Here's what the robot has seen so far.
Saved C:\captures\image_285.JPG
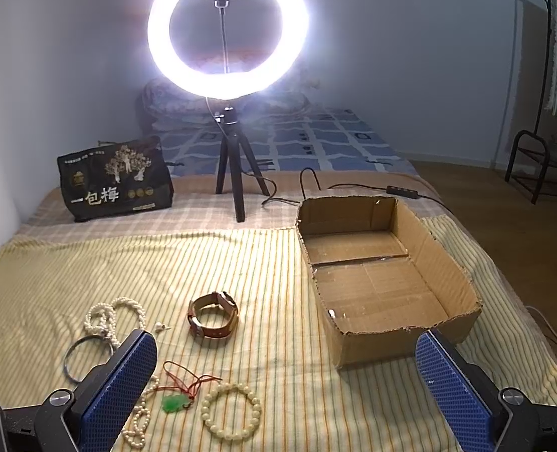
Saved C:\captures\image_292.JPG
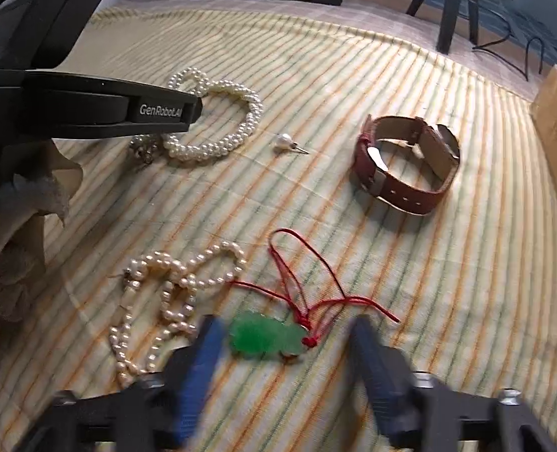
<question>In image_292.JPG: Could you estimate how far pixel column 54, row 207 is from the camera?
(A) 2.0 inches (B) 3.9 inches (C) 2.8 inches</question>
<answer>(B) 3.9 inches</answer>
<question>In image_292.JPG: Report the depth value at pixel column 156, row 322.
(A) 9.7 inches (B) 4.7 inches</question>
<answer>(B) 4.7 inches</answer>
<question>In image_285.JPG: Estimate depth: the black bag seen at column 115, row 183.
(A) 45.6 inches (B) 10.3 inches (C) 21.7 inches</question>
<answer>(C) 21.7 inches</answer>
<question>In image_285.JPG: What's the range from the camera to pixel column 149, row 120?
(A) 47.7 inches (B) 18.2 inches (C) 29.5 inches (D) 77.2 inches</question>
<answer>(A) 47.7 inches</answer>
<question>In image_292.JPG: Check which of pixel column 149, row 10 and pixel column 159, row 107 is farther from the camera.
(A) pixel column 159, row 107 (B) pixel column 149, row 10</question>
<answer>(B) pixel column 149, row 10</answer>
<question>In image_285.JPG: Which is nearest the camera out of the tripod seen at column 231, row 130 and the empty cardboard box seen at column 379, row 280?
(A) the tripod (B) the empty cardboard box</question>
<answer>(B) the empty cardboard box</answer>
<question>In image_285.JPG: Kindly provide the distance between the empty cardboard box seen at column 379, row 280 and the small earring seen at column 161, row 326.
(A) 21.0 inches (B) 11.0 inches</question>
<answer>(B) 11.0 inches</answer>
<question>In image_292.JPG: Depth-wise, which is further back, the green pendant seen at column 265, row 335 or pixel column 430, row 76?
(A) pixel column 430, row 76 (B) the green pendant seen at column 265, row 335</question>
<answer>(A) pixel column 430, row 76</answer>
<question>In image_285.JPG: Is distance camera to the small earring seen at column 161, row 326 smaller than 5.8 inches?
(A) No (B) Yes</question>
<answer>(A) No</answer>
